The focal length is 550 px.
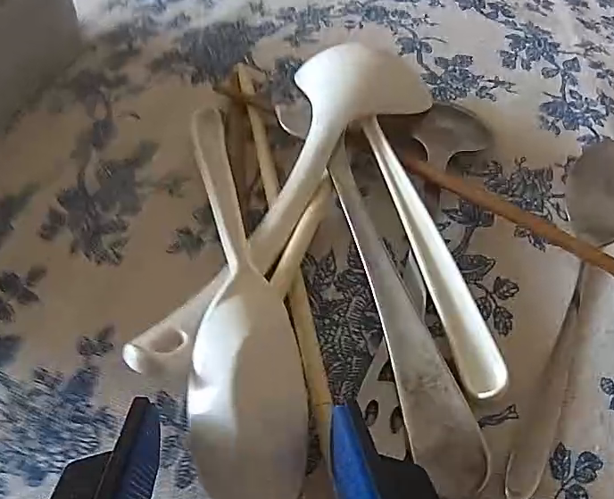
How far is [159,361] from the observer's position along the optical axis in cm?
13.3

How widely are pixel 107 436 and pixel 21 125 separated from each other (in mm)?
158

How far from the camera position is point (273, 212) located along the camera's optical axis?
173mm

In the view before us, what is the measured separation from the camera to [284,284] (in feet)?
0.51

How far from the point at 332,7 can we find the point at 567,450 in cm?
25.6

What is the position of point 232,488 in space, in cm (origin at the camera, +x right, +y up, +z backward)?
(-1.6, -5.2, -11.2)

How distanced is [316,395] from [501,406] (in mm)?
52

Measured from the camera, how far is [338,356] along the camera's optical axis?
15.1 centimetres

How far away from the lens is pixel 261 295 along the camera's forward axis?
0.454 feet

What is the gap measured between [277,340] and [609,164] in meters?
0.14

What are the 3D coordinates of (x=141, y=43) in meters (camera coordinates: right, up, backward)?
(-0.084, 0.110, -0.266)

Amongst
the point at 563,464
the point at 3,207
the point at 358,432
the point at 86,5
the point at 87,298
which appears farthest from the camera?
the point at 86,5

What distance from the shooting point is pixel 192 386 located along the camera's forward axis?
0.12 m

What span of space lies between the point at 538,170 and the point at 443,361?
0.342 feet

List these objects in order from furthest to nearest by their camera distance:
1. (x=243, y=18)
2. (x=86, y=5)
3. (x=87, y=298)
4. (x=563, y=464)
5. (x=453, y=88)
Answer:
(x=86, y=5) > (x=243, y=18) > (x=453, y=88) > (x=87, y=298) > (x=563, y=464)

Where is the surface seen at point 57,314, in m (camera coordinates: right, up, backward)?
(-0.076, -0.020, -0.156)

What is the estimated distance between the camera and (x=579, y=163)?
19.1 centimetres

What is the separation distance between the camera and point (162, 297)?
162 millimetres

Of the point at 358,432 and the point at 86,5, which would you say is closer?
the point at 358,432

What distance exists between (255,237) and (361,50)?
0.09 meters

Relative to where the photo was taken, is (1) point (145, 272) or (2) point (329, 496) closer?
(2) point (329, 496)

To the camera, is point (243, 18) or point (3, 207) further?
point (243, 18)

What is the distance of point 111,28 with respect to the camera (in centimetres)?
28.0
